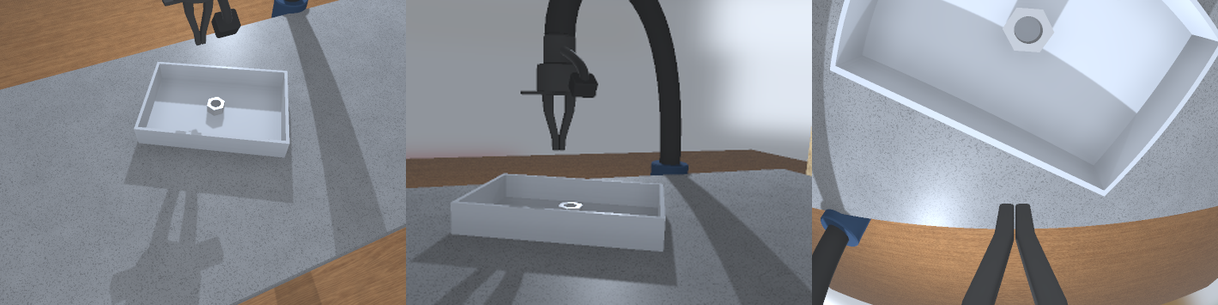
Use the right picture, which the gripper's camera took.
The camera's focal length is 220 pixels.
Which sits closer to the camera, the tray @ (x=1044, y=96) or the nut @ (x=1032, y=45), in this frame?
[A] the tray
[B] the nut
B
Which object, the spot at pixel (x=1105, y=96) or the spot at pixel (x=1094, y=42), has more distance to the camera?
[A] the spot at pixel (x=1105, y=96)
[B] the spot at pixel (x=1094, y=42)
A
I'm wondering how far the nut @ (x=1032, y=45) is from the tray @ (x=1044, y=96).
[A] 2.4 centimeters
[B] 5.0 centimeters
B
